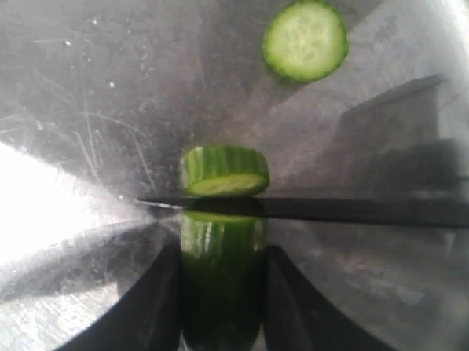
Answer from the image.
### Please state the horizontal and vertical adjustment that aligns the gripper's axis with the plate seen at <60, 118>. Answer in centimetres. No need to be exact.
5 cm to the left, 5 cm up

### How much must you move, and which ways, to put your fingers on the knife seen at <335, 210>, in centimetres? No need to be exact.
4 cm to the right, 1 cm up, 1 cm forward

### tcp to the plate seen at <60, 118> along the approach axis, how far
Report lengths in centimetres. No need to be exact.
1 cm

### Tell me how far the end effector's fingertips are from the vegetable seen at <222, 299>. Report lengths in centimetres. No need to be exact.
2 cm

